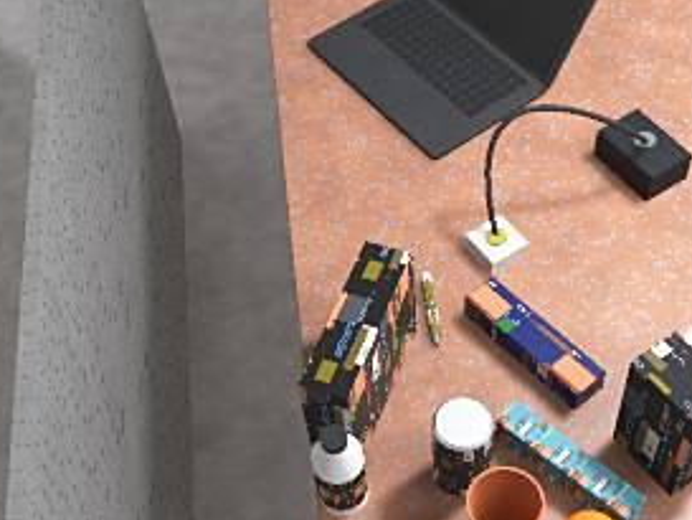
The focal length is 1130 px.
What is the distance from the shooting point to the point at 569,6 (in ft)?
5.293

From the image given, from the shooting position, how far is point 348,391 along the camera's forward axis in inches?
47.03

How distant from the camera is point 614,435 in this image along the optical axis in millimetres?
1303

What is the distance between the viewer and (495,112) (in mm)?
1632

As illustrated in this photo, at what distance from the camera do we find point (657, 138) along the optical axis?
1527mm

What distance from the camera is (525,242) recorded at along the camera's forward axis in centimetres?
146.5

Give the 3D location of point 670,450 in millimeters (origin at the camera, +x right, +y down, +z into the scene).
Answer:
(352, 206, 1203)

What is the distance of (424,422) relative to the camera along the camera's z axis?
1.344 m

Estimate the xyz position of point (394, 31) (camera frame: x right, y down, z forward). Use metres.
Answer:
(0.075, -0.347, 1.752)

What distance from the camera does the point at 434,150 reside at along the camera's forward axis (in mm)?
1596

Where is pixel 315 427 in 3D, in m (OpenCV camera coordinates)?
(-0.034, 0.190, 1.271)

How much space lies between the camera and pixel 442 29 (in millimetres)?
1748
